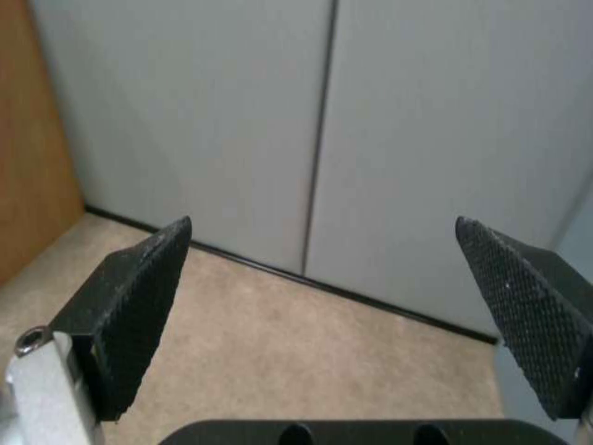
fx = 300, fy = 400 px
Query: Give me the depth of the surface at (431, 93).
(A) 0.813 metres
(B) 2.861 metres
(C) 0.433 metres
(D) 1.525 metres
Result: C
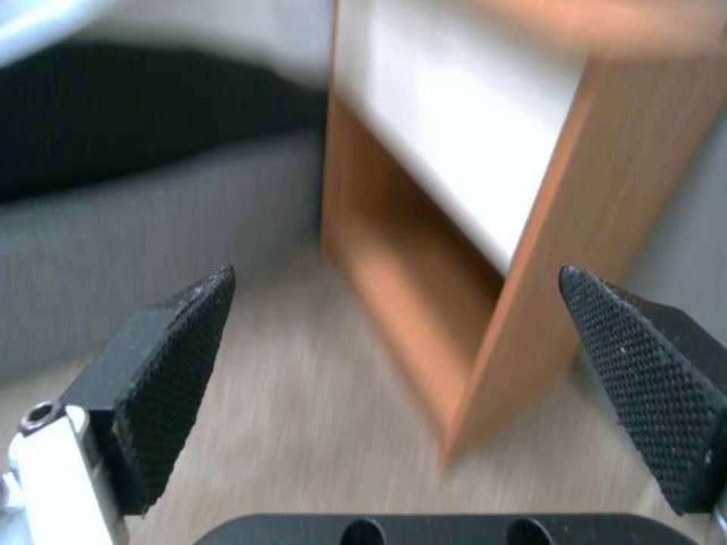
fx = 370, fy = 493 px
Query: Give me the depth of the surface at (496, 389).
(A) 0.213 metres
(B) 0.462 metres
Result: B
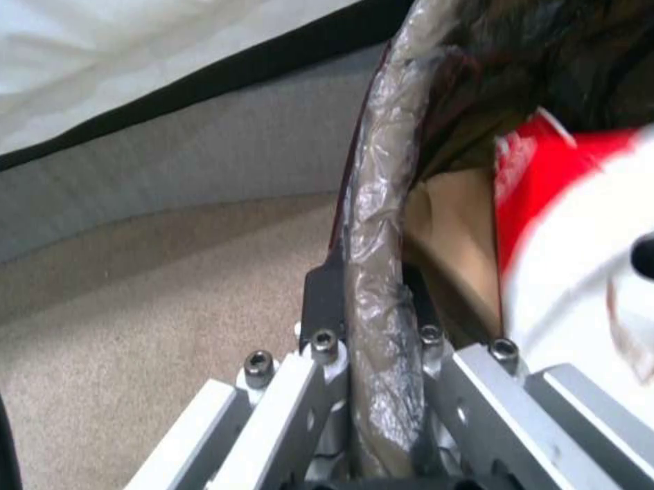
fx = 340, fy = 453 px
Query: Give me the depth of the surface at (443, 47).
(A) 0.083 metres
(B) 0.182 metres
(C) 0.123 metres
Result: C
